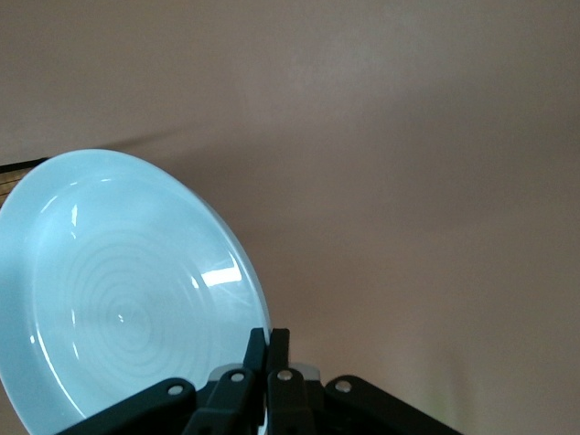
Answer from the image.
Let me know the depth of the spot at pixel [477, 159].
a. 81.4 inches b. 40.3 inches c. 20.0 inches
c. 20.0 inches
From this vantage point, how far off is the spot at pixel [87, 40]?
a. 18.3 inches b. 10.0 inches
a. 18.3 inches
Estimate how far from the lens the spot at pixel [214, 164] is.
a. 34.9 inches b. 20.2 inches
b. 20.2 inches
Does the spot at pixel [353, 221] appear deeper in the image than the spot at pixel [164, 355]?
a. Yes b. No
a. Yes
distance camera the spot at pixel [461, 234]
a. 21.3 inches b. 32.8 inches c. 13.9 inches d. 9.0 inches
a. 21.3 inches
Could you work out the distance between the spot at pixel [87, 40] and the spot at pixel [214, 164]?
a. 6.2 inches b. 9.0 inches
b. 9.0 inches
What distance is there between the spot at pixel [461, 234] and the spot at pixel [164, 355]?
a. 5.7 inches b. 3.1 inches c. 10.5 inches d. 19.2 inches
d. 19.2 inches
